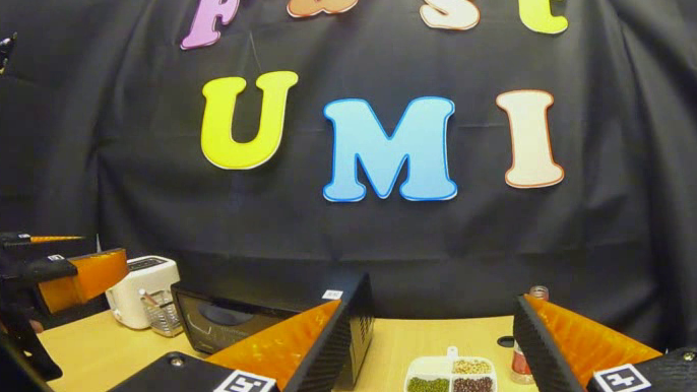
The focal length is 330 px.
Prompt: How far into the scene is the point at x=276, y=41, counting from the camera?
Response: Along the camera's viewing axis, the point at x=276, y=41 is 87.4cm out.

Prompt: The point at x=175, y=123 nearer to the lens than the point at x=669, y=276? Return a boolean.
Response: false

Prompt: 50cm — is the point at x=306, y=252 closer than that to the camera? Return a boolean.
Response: false

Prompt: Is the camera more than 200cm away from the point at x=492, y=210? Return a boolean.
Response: false

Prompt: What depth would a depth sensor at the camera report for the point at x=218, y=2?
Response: The point at x=218, y=2 sits 91.3cm from the camera.

